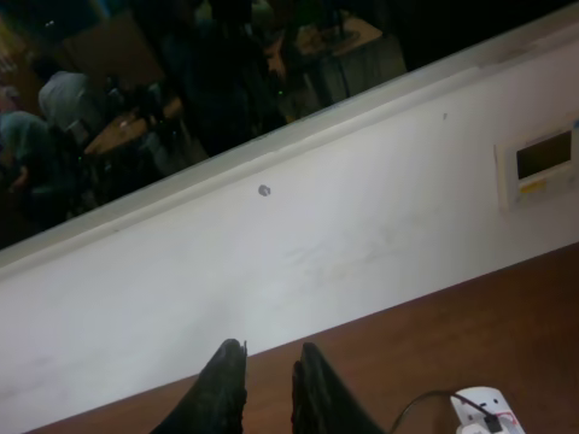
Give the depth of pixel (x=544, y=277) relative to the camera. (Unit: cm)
~68.5 cm

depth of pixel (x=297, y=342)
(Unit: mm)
~760 mm

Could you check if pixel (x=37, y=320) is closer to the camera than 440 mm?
no

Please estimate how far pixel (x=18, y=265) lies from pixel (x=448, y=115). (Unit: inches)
~27.1 in

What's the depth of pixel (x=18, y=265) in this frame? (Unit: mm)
~601 mm

